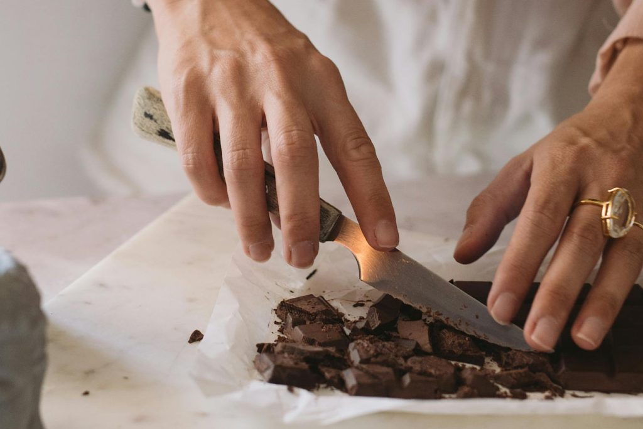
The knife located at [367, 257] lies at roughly 0.277 meters from the camera.
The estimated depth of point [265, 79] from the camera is 0.275 meters.
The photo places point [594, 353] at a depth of 0.262 meters.
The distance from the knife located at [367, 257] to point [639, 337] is 0.075 meters.
